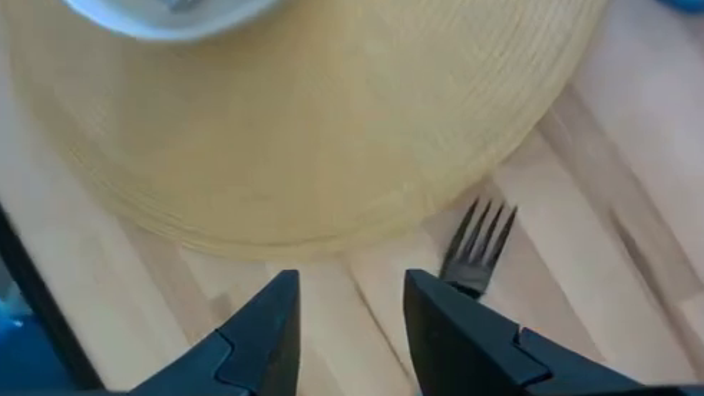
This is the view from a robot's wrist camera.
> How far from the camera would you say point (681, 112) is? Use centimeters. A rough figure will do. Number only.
24
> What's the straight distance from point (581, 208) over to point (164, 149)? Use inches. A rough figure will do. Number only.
9
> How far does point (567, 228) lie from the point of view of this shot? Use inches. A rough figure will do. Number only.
10
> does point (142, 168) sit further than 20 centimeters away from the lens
yes
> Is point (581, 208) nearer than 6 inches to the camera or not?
no
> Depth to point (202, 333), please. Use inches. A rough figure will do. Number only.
11
